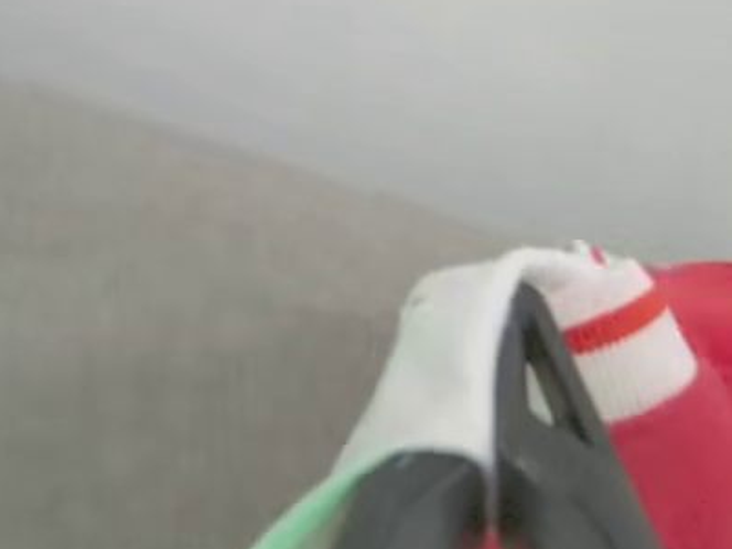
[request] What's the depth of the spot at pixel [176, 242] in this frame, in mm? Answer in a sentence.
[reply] The spot at pixel [176, 242] is at a depth of 303 mm.
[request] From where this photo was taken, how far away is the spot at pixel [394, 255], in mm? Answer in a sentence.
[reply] The depth of the spot at pixel [394, 255] is 352 mm.
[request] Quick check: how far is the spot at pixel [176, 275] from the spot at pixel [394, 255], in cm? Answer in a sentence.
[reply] A string stretched from the spot at pixel [176, 275] to the spot at pixel [394, 255] would measure 9.2 cm.
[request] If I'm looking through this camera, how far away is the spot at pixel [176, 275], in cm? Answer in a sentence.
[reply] The camera sees the spot at pixel [176, 275] at a depth of 29.1 cm.
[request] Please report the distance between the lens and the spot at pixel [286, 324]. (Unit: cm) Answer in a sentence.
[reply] From the viewpoint of this photo, the spot at pixel [286, 324] is 29.6 cm away.
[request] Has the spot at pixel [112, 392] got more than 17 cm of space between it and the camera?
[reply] Yes
